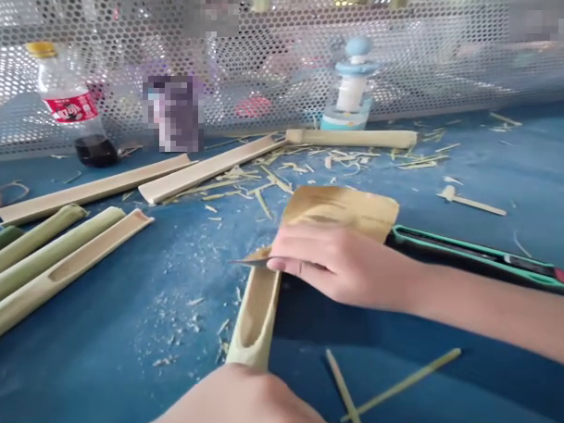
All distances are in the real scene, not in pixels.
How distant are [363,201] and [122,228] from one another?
0.895ft

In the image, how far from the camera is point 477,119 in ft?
2.075

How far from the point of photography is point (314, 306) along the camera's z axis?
0.930 ft

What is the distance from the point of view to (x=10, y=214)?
324mm

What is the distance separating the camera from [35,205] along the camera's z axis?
0.332 m

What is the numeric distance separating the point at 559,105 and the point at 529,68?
0.357 m

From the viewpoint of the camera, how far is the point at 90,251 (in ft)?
0.956

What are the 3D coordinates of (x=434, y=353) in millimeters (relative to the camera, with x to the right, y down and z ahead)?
(107, 133, 265)

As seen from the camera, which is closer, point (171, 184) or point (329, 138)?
point (171, 184)

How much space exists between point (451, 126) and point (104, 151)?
64.7 cm

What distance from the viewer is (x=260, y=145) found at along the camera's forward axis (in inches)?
19.40

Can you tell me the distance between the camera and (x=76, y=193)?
1.135 feet

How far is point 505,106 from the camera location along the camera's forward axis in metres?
0.696

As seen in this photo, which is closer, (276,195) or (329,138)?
(276,195)

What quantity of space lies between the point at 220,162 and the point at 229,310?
0.262 metres

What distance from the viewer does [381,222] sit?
1.096 feet

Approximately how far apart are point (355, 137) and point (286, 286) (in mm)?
346

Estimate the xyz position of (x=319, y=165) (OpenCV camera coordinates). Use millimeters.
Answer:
(57, -98, 472)

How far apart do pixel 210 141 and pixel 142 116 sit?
0.132 meters

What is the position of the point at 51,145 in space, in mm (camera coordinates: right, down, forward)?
(-424, -155, 460)
